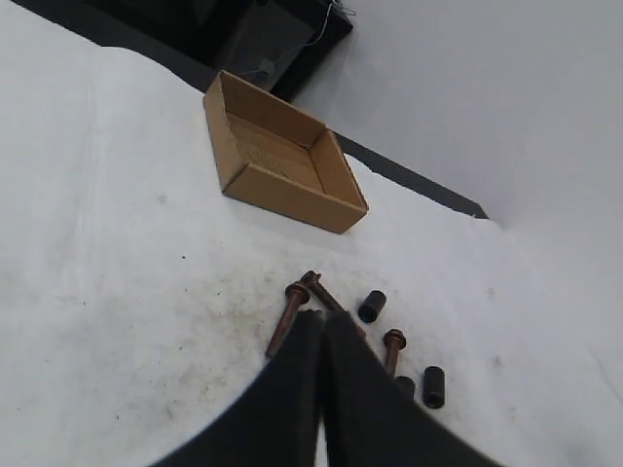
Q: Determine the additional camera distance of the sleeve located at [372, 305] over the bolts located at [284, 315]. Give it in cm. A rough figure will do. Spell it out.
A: seven centimetres
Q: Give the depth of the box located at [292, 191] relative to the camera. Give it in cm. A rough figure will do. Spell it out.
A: forty-four centimetres
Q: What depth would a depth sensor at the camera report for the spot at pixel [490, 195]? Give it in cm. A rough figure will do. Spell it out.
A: ninety-one centimetres
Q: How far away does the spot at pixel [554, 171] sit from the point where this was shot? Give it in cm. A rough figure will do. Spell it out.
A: eighty-two centimetres
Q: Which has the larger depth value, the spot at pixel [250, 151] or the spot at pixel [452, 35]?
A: the spot at pixel [452, 35]
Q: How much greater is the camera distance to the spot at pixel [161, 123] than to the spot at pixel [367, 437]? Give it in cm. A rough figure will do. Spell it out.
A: thirty-seven centimetres
